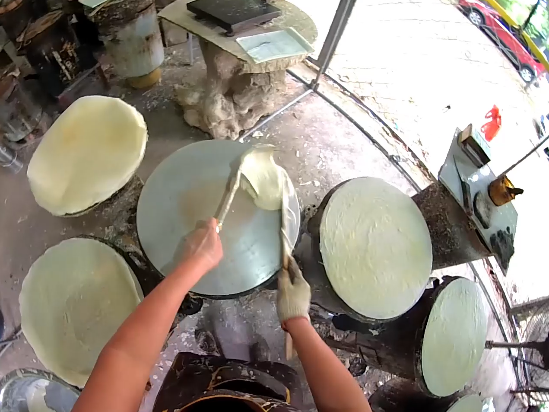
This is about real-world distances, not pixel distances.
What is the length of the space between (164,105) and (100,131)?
1.25 m

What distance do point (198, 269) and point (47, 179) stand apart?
0.52 metres

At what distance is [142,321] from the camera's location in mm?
308

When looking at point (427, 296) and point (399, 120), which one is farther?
point (399, 120)

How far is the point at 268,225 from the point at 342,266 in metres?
0.22

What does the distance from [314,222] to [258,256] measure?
17.2 cm

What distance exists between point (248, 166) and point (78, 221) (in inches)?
51.65

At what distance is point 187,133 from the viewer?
5.455 ft

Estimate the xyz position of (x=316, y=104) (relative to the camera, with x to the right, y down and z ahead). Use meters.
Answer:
(0.348, -0.782, 1.940)

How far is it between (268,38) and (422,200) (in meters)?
0.96

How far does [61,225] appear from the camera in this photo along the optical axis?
1.26m

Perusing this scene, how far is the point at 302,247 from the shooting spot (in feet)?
2.96

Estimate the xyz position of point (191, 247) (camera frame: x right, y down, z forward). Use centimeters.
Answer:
(-15.3, 7.7, 47.1)

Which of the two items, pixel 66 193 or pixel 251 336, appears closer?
pixel 66 193

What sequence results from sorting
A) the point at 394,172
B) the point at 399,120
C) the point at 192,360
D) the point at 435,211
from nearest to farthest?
1. the point at 192,360
2. the point at 435,211
3. the point at 394,172
4. the point at 399,120

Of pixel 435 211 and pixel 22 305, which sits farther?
pixel 435 211

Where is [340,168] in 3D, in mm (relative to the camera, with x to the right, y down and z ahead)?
(460, -262, 1784)

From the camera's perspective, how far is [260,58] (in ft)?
3.21

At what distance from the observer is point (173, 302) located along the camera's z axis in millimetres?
379

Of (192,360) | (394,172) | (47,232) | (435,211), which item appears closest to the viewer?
(192,360)

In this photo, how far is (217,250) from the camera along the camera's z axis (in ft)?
1.61

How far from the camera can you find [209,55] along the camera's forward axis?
1.21m

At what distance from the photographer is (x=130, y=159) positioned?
1.965 ft
